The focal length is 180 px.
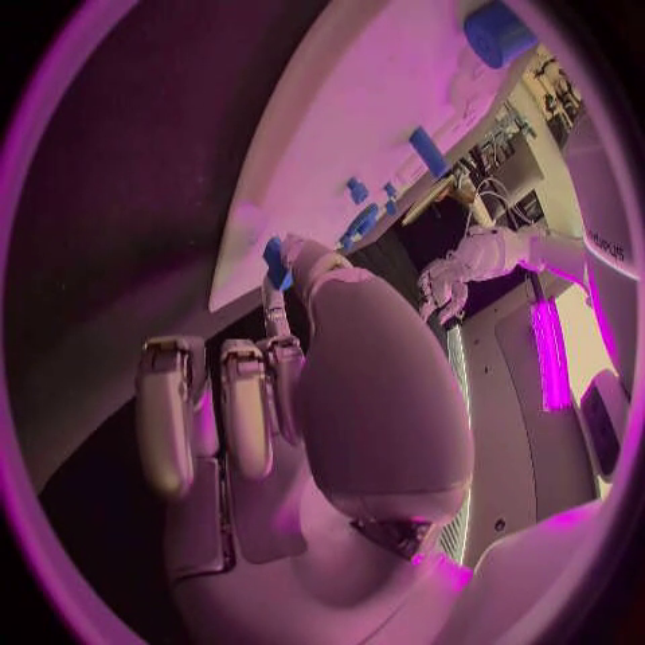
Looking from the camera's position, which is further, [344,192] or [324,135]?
[344,192]

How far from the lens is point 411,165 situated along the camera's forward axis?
0.19 m

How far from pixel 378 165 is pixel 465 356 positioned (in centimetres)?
272.3

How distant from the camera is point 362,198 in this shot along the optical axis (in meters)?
0.12

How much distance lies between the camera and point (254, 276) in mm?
177

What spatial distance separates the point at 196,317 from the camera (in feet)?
0.52

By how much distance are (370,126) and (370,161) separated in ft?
0.13

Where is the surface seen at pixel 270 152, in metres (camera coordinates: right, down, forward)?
(-0.021, -0.061, 0.066)

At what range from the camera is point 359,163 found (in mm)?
108

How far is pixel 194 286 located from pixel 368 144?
148mm

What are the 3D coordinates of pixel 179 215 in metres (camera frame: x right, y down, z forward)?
(-0.068, -0.042, 0.068)

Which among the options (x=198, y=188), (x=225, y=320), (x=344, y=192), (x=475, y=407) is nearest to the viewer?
(x=198, y=188)

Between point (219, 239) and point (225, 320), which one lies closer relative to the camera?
point (219, 239)

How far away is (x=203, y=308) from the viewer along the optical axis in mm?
154

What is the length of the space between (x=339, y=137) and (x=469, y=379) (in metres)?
2.50

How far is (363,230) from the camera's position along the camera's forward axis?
10.72 inches

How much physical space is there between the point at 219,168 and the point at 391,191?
0.23m

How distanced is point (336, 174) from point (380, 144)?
0.130ft

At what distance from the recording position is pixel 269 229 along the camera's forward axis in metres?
0.13

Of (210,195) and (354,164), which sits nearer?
(210,195)

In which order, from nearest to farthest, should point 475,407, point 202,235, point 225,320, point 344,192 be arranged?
1. point 202,235
2. point 344,192
3. point 225,320
4. point 475,407

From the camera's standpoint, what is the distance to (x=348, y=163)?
9.9 cm

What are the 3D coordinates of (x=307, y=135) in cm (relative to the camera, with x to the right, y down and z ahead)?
(-0.5, -6.5, 6.2)
